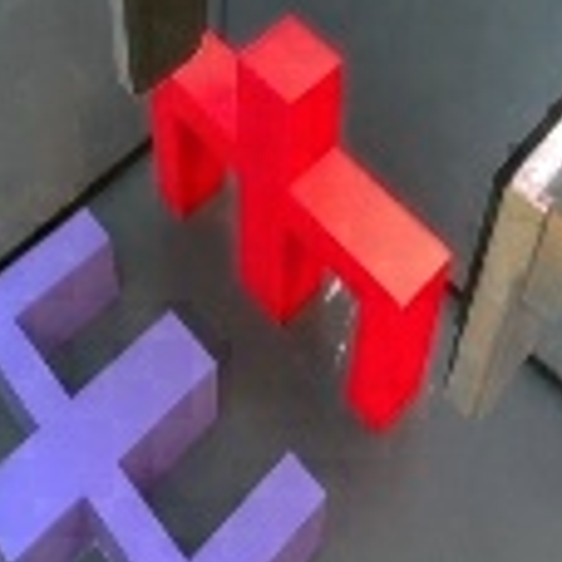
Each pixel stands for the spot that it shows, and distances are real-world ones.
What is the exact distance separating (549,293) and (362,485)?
8.72 inches

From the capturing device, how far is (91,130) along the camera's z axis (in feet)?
1.307

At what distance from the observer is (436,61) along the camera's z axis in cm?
38.7

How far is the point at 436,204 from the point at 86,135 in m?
0.179

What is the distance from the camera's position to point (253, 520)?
284 mm

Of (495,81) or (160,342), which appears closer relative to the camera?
(160,342)

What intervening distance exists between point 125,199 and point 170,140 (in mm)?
45

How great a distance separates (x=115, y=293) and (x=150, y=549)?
0.121 m

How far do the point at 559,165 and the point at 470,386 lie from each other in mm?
35

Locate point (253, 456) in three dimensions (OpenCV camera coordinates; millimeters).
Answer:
(-12, 57, 332)

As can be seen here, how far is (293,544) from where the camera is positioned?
0.287m

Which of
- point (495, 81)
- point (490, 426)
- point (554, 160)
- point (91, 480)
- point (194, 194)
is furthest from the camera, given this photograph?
point (194, 194)

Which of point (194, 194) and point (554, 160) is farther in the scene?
point (194, 194)

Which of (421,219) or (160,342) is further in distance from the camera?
(421,219)

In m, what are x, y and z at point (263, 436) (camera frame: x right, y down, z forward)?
(-0.008, 0.051, 0.337)

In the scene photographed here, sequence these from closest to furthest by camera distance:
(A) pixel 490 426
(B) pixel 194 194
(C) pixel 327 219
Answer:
(C) pixel 327 219 < (A) pixel 490 426 < (B) pixel 194 194

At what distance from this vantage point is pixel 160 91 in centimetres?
36.0

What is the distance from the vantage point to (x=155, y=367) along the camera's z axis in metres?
0.317

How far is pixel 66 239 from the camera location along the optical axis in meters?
0.349

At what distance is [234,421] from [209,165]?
0.109 meters

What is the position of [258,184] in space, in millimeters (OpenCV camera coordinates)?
(-10, -30, 332)

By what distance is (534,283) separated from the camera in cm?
11.6

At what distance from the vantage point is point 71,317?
0.354 metres
